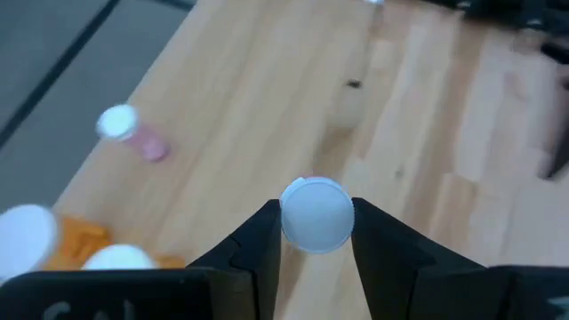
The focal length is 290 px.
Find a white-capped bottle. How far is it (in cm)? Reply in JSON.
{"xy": [317, 214], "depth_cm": 10.0}
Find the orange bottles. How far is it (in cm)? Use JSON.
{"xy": [53, 244], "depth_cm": 18.1}
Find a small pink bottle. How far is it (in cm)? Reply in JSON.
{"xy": [131, 133], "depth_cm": 21.3}
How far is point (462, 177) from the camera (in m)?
0.391
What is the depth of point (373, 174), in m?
0.400
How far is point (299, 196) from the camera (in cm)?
10.1
